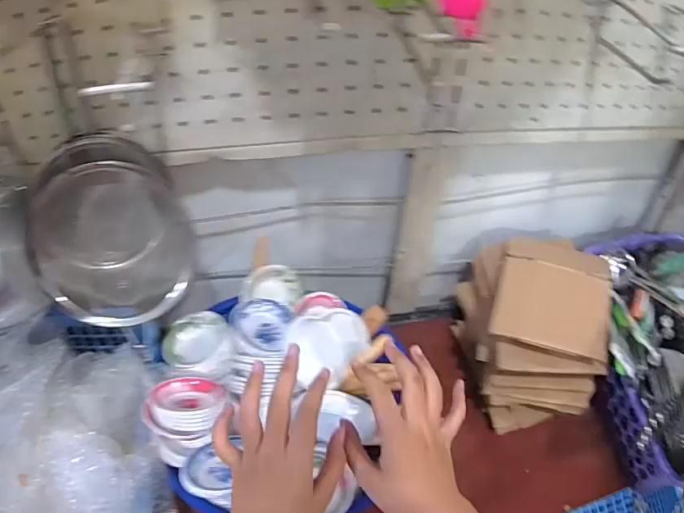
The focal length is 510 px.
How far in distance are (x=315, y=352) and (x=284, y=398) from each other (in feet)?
0.581

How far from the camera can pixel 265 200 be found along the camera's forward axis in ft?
2.165

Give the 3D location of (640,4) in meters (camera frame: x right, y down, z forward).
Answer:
(0.362, -0.273, 0.460)

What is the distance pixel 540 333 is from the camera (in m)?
0.601

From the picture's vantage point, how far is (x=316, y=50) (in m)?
0.469

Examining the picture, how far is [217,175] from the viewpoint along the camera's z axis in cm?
62.0

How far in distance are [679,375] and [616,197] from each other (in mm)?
368

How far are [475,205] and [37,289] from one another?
622 millimetres

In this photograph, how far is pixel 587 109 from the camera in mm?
579

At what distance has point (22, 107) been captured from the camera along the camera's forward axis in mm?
451

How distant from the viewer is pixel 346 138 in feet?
1.837

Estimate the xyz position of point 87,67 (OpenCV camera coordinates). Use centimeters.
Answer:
(-25.2, -18.3, 42.8)

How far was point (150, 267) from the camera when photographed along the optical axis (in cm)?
50.9

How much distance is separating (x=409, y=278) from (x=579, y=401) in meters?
0.332

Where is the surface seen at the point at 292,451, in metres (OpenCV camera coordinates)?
(-0.034, 0.152, 0.369)

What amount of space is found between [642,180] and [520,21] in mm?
475

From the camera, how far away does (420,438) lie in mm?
396

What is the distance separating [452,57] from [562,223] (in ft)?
1.514
